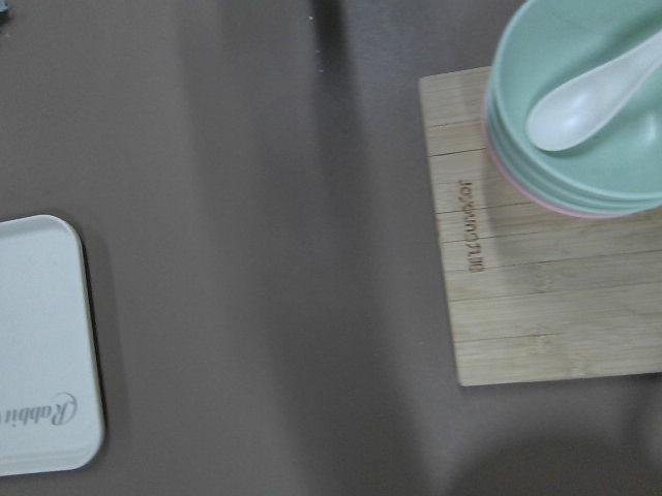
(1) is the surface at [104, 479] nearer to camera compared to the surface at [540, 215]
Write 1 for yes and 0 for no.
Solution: 0
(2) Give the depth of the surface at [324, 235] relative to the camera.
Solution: I'd estimate 39.2 cm.
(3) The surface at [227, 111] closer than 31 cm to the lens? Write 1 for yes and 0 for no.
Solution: 0
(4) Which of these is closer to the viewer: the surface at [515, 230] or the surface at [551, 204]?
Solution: The closer one is the surface at [551, 204].
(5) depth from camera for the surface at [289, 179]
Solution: Estimated at 39.8 cm.
